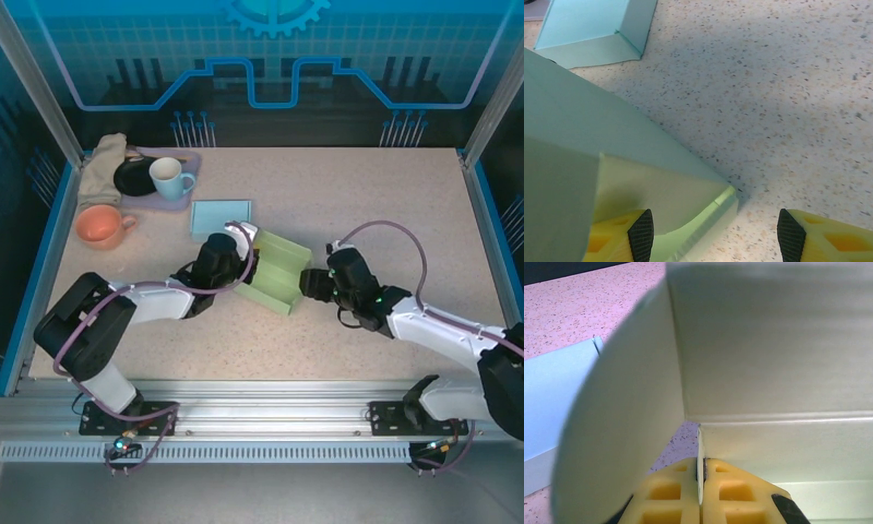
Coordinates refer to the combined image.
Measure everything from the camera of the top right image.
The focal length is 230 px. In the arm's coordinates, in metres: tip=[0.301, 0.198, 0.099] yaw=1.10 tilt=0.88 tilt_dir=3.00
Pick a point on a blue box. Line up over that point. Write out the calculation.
Blue box: at (594, 22)
Going straight down, the gripper lands at: (759, 220)
Error right in the picture ≈ -0.161 m
Error up in the picture ≈ 0.213 m
Picture right, in the arm's axes = (cos(yaw), sin(yaw)) = (cos(1.10), sin(1.10)) = (0.454, 0.891)
Picture up, in the arm's axes = (-sin(yaw), cos(yaw)) = (-0.891, 0.454)
Move = error right * picture right + error up * picture up = -0.161 * (0.454, 0.891) + 0.213 * (-0.891, 0.454) = (-0.263, -0.047) m
New position = tip + move = (0.301, 0.198) + (-0.263, -0.047) = (0.038, 0.151) m
Distance to move = sqrt((-0.263)^2 + (-0.047)^2) = 0.267 m
Lined up to begin with (within 0.02 m)? 0.267 >= 0.02, so no
